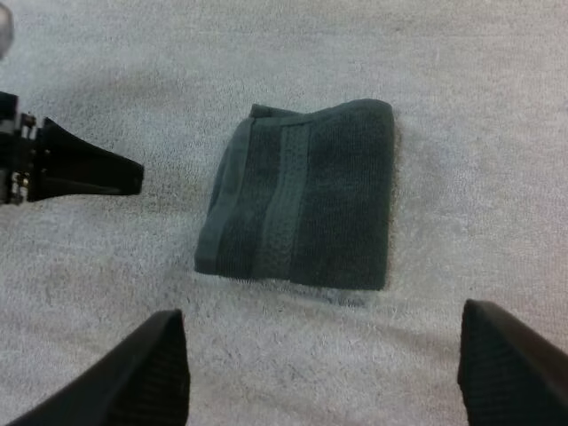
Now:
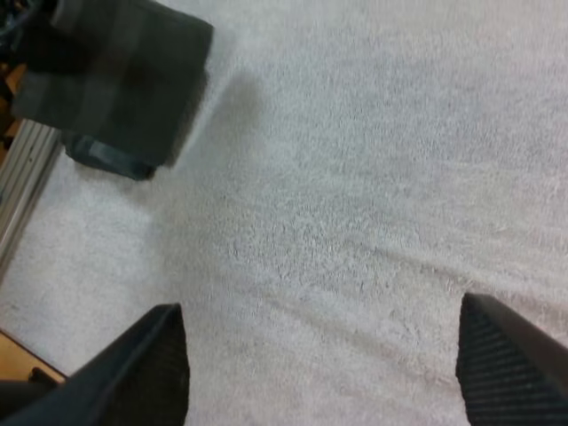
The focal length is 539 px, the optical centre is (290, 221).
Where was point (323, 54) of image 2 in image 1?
[132, 97]
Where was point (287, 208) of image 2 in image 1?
[103, 248]
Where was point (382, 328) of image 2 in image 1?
[205, 356]
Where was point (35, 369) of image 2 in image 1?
out of view
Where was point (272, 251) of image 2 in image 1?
[90, 294]
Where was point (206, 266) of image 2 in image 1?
[15, 317]
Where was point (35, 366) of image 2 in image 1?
out of view
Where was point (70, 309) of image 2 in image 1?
out of view
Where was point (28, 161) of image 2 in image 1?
out of view
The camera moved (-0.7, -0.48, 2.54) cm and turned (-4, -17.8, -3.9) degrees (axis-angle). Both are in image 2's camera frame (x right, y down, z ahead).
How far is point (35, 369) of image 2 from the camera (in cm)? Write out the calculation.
Match in image 1: out of view, so can't triangulate
Estimated depth ≈ 57.1 cm
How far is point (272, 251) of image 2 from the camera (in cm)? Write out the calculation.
Match in image 1: (90, 294)
Lens distortion: small
Corrected for the turn = (90, 294) rotated by (4, 17.8, 3.9) degrees = (264, 245)
Disparity in x = 264 - 272 = -8 px, too small to triangulate
Estimated depth ≈ 46.7 cm
